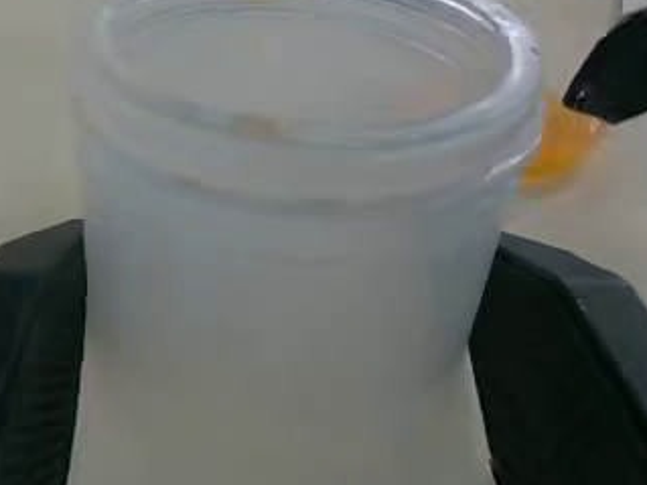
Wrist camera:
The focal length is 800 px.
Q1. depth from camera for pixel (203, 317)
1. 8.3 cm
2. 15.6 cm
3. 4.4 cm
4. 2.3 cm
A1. 1.

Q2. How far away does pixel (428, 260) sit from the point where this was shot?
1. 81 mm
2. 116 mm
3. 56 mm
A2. 1.

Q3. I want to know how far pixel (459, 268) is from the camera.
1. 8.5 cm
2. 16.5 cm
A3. 1.

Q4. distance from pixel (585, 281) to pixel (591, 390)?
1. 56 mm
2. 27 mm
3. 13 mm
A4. 3.

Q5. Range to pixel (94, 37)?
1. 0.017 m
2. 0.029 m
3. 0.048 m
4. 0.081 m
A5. 4.

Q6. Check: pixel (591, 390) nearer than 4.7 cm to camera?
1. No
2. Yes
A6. 1.

